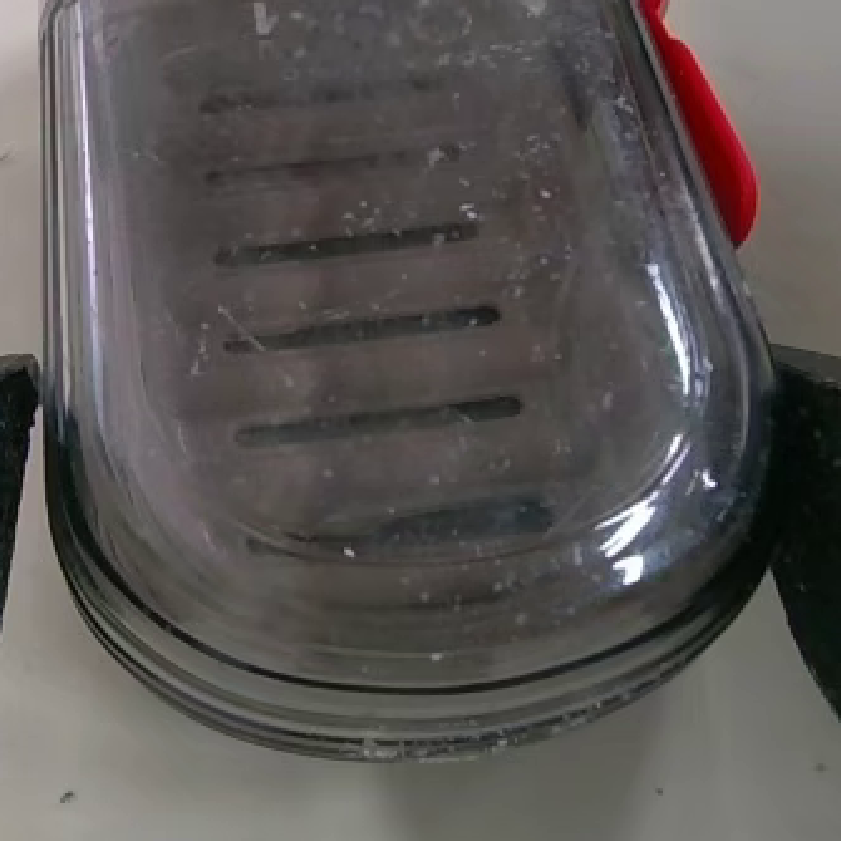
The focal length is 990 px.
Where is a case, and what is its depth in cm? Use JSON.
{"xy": [395, 360], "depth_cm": 8.6}
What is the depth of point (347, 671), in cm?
7.6
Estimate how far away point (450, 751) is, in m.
0.080
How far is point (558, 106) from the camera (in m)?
0.096
